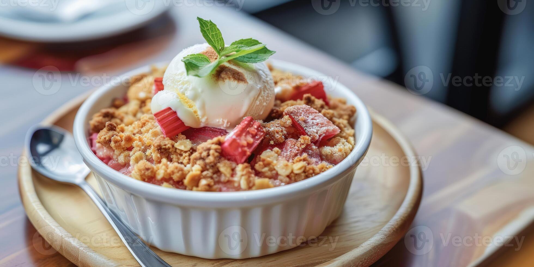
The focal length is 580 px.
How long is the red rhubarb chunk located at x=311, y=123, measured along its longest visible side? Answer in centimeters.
About 2.4 centimetres

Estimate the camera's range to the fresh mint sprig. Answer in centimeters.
About 26.2 centimetres

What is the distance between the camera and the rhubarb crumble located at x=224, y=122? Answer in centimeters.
About 25.9 centimetres

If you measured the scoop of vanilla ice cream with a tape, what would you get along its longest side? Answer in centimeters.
About 5.2 centimetres

